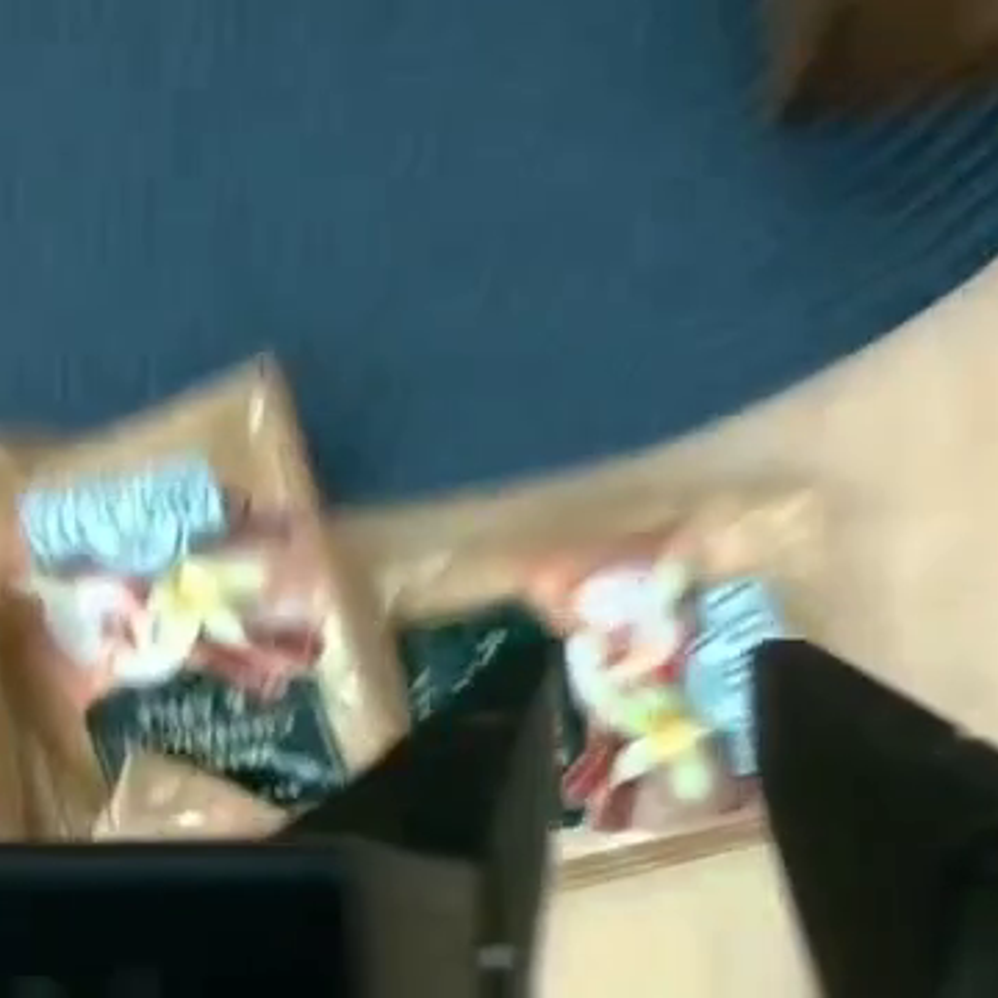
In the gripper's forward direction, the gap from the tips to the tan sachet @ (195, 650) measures 38 millimetres.
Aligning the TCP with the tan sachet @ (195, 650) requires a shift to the left.
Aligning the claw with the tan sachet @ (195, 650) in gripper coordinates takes 75 millimetres to the left and 21 millimetres down.
